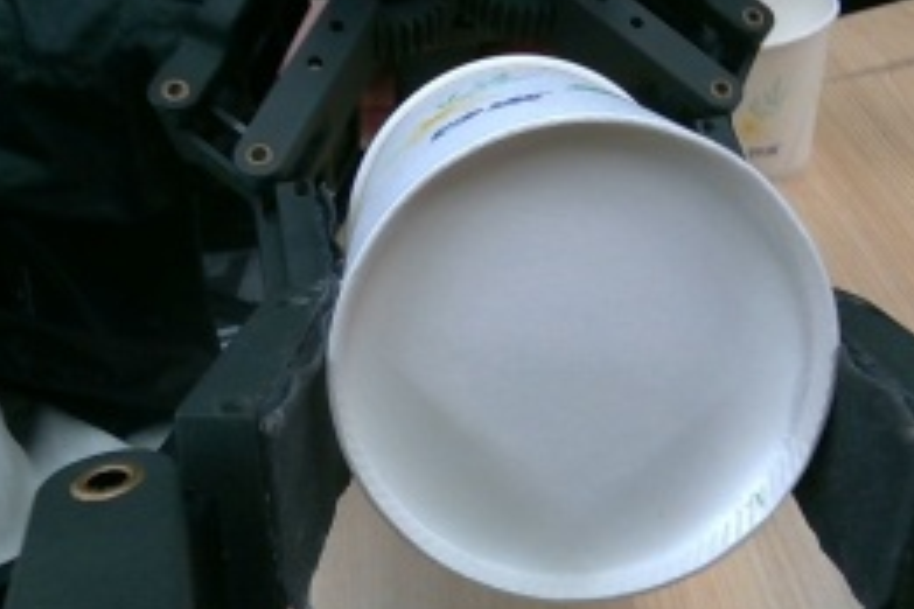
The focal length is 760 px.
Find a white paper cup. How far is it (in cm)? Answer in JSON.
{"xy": [583, 344], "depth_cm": 8.1}
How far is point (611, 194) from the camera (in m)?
0.08
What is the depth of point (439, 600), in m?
0.27
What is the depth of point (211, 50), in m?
0.15
